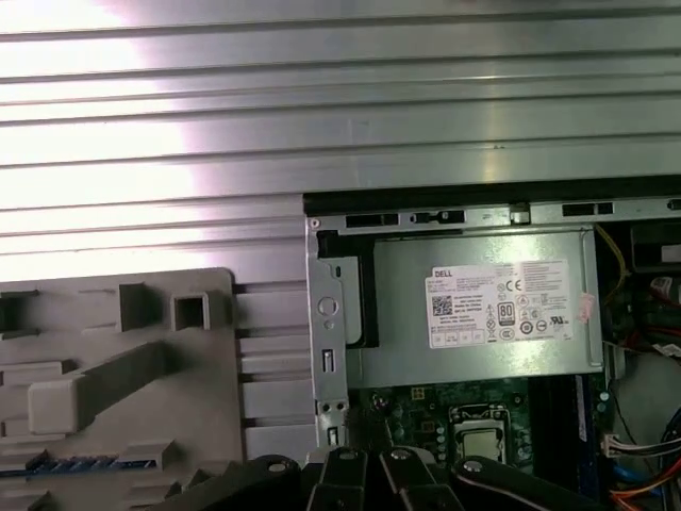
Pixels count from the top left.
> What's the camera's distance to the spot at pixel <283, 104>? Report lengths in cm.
37.9
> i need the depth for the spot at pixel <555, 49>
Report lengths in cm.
38.6
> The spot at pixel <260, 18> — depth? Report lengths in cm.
38.0
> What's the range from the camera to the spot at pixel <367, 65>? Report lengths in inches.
15.0
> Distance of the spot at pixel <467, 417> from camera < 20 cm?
No.
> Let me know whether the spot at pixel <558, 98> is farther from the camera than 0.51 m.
No.
